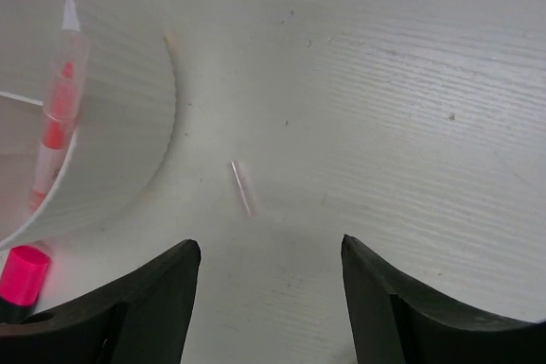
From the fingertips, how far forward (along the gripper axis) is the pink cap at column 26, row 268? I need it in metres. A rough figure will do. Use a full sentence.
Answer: Looking down the gripper's axis, the fingertips are behind the pink cap at column 26, row 268 by 0.04 metres.
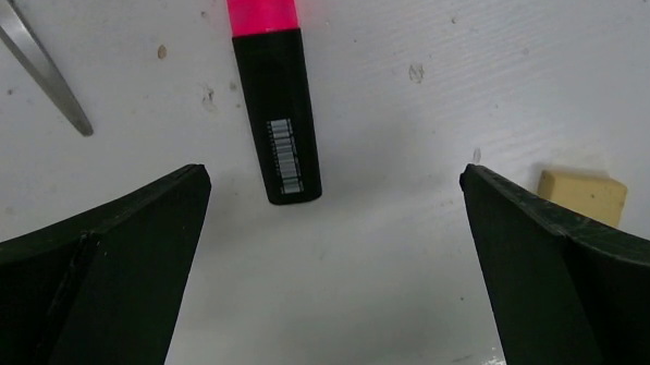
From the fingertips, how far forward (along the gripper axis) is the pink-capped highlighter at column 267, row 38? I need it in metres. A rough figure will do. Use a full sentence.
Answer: Looking down the gripper's axis, the fingertips are behind the pink-capped highlighter at column 267, row 38 by 0.05 metres.
